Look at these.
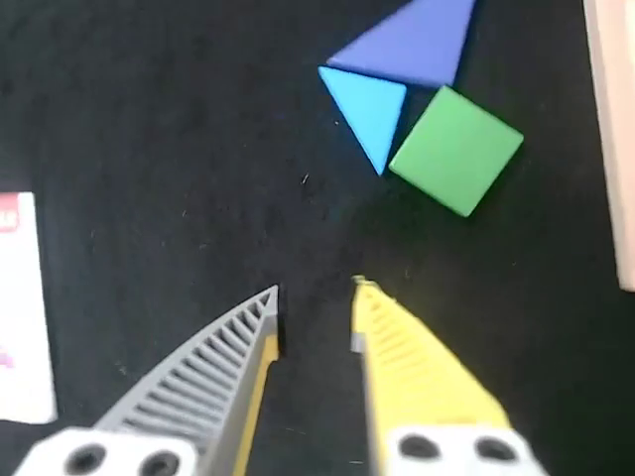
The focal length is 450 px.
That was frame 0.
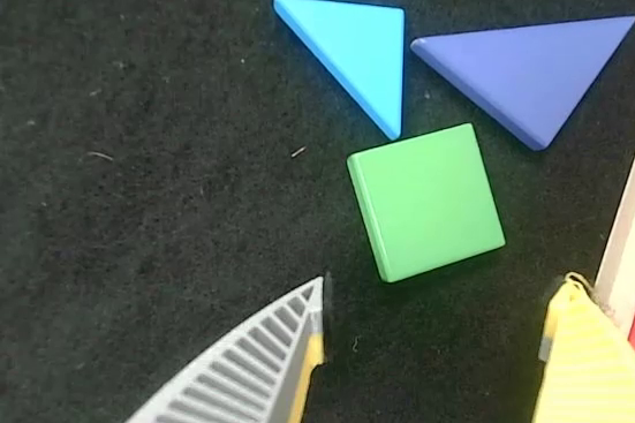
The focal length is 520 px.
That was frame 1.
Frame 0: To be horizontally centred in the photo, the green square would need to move left.
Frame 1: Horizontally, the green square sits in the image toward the right.
